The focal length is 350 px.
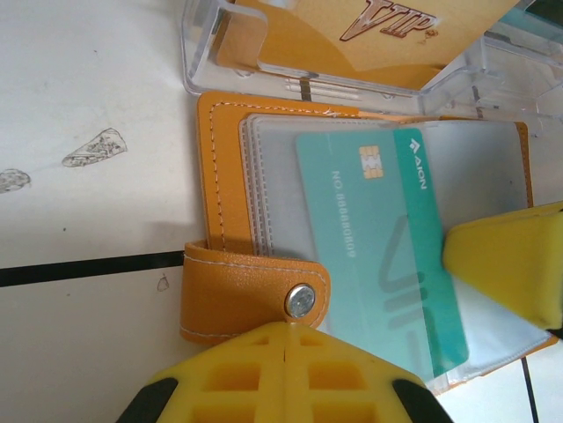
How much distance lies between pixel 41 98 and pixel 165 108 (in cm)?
2.9

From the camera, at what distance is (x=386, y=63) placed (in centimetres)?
12.0

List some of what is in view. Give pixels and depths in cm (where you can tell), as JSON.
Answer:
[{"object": "teal credit card", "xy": [369, 229], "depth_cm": 11.1}, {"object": "gold VIP card", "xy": [352, 35], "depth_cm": 10.4}, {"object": "tan-orange card holder", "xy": [220, 176], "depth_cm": 9.4}, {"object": "clear compartmented plastic tray", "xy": [475, 84]}]

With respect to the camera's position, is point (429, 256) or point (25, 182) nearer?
point (25, 182)

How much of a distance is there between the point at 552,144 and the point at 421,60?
13.1 cm

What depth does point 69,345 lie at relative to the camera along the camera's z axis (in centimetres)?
7.8

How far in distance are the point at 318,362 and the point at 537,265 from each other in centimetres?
7.0

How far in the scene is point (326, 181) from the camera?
0.351ft

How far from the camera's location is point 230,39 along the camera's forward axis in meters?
0.094

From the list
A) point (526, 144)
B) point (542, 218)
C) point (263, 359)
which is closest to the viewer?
point (263, 359)

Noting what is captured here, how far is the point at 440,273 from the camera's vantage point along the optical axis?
122mm

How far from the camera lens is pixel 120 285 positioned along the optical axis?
84mm

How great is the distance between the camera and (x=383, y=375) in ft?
0.213

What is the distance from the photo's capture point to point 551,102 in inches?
8.01

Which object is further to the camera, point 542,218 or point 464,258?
point 464,258

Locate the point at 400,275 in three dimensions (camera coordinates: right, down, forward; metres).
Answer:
(0.040, 0.020, 0.114)

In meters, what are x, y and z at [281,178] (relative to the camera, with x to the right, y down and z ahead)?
(0.000, -0.010, 0.101)

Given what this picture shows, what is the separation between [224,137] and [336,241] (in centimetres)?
4.5
